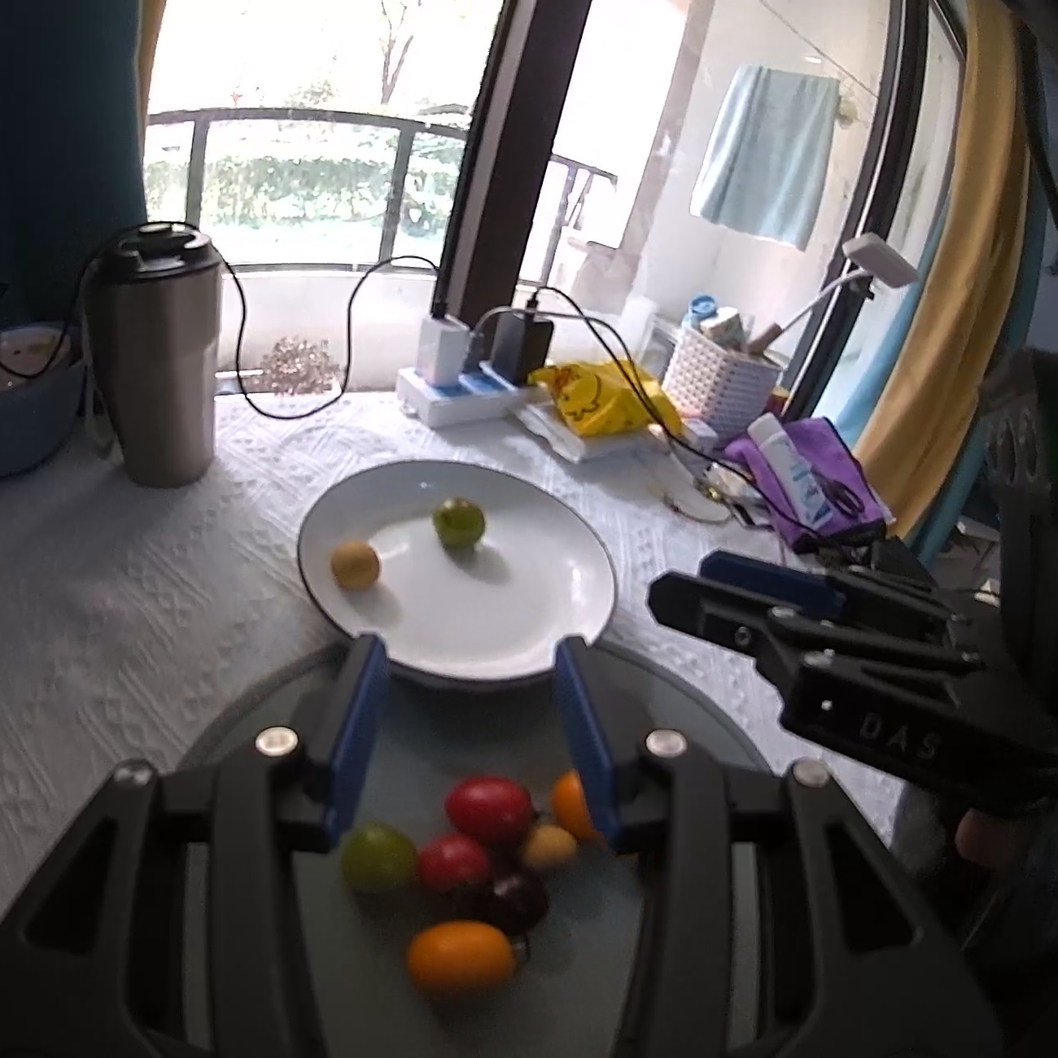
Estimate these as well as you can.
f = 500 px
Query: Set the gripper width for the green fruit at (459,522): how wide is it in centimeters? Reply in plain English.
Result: The green fruit at (459,522) is approximately 3.0 centimetres in width.
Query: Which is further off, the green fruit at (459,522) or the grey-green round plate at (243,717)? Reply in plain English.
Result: Between the grey-green round plate at (243,717) and the green fruit at (459,522), the one that lies farther from the camera is the green fruit.
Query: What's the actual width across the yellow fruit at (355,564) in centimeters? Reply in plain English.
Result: A grasp on the yellow fruit at (355,564) requires a jaw opening of about 2.7 centimetres.
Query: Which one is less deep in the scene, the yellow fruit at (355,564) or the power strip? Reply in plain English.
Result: Between the yellow fruit at (355,564) and the power strip, the one closer to the camera is the yellow fruit.
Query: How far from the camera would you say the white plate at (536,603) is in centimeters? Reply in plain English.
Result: The white plate at (536,603) has a depth from the camera of 28.3 centimetres.
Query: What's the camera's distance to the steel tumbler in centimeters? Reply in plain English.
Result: The range from the camera to the steel tumbler is 24.4 centimetres.
